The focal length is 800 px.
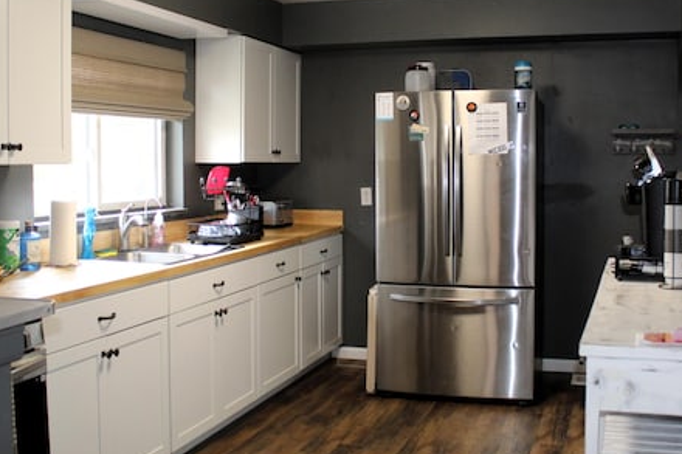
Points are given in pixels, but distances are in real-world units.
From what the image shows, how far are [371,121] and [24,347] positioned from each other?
3660 millimetres

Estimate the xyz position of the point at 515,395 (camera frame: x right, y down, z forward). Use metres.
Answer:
(0.94, 0.90, 4.30)

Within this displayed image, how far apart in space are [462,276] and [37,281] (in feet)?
7.35

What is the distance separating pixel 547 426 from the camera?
3959mm

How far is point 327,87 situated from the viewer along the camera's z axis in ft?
17.4

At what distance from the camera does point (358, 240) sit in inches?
208

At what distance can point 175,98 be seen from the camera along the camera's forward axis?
4377mm

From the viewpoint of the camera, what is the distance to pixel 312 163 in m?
5.38

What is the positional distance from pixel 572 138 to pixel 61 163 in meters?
3.00

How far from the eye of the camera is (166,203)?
14.9 ft

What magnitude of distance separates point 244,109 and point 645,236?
7.45 ft

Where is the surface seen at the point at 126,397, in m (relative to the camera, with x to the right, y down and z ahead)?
(-0.81, 0.64, 3.11)

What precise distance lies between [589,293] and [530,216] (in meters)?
0.91

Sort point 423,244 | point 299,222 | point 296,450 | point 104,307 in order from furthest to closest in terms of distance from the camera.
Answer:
point 299,222 > point 423,244 > point 296,450 > point 104,307

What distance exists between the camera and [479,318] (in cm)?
434

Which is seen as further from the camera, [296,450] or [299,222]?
[299,222]

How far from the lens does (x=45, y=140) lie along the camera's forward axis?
3.08 m

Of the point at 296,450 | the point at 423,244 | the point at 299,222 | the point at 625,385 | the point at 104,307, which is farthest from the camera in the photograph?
the point at 299,222

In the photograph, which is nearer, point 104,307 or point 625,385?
point 625,385

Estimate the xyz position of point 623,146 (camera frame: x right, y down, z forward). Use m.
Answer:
(1.61, -0.46, 4.47)

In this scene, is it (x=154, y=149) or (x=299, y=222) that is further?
(x=299, y=222)

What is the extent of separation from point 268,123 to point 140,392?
2.14 m

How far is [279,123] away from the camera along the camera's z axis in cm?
503
